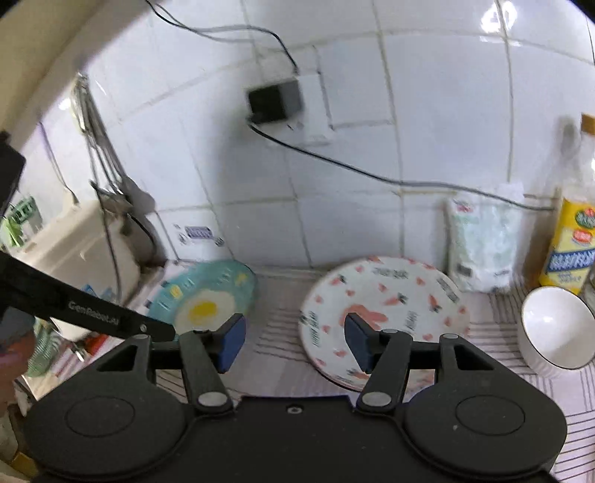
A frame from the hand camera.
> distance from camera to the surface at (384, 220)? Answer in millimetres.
Maybe 371 mm.
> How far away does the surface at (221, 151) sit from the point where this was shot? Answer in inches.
About 15.0 in from the camera.
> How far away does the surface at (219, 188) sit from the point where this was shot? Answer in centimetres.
42.7 cm from the camera.
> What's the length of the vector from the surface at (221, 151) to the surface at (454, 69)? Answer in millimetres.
approx 336 mm
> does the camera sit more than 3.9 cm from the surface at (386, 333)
Yes.
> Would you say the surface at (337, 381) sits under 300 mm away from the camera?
Yes.
